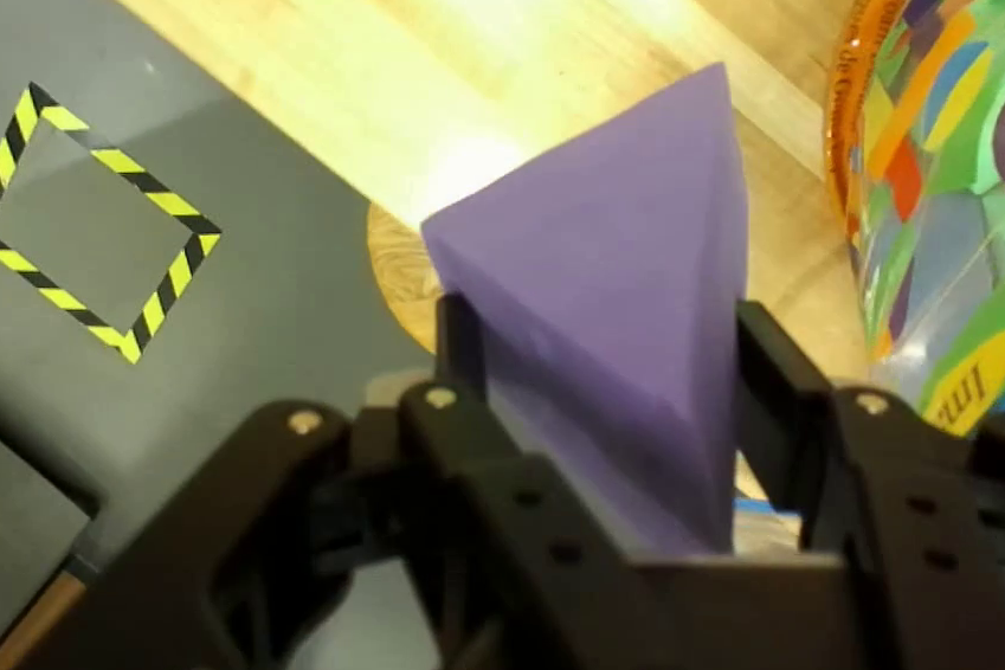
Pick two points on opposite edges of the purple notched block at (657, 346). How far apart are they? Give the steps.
Real span: about 7.6 cm
Opposite edges: (568, 143), (731, 515)
Apparent span = sqrt((731 - 568)^2 + (515 - 143)^2) = 406 px
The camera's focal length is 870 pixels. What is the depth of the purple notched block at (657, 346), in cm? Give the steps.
Depth = focal length * real span / apparent span = 870 * 7.6 / 406 = 16.3 cm
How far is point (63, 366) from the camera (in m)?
2.061
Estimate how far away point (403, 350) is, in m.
1.805
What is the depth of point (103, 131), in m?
1.726
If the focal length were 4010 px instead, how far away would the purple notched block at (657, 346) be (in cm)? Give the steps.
Depth = focal length * real span / apparent span = 4010 * 7.6 / 406 = 75.1 cm
